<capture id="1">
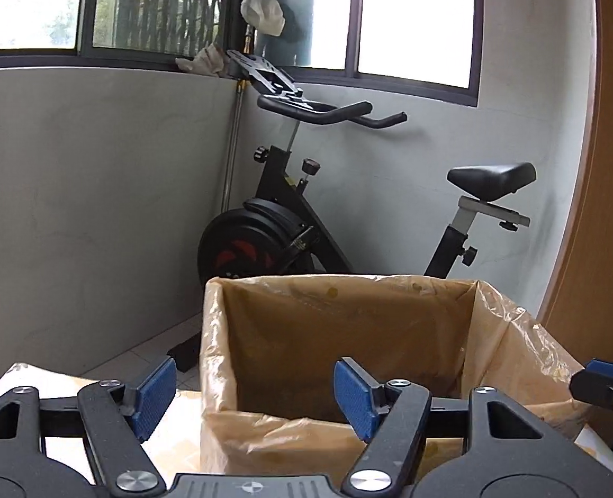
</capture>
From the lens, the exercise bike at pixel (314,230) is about 118.9 cm away.
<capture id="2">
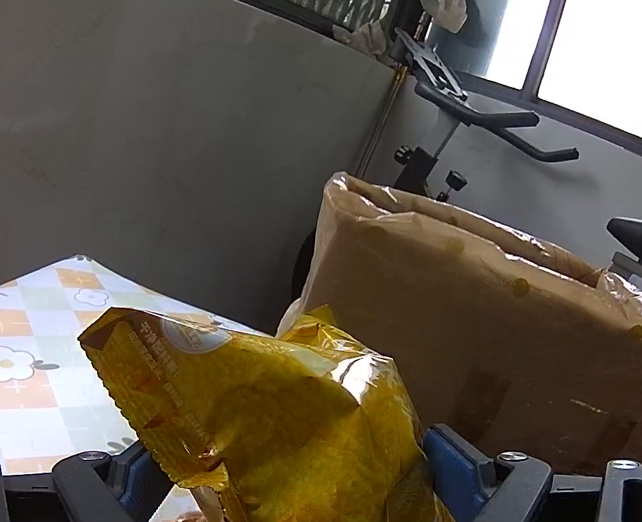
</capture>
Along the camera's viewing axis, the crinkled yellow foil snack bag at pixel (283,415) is 10.8 cm out.
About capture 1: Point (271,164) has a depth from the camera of 119.4 cm.
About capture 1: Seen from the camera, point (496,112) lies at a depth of 108.2 cm.
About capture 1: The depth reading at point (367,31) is 135.3 cm.
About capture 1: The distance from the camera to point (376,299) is 37.4 cm.
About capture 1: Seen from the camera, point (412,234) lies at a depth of 130.6 cm.
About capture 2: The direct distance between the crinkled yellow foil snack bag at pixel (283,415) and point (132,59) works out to 111.6 cm.
